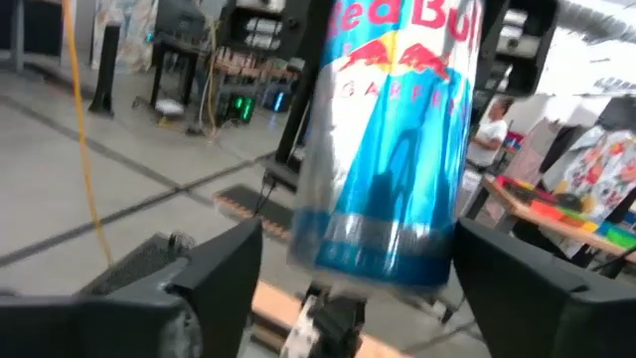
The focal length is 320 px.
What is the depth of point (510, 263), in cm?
7.5
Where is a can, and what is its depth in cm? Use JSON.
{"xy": [383, 163], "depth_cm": 9.0}
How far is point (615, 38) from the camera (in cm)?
376.3
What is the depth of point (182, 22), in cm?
375.9
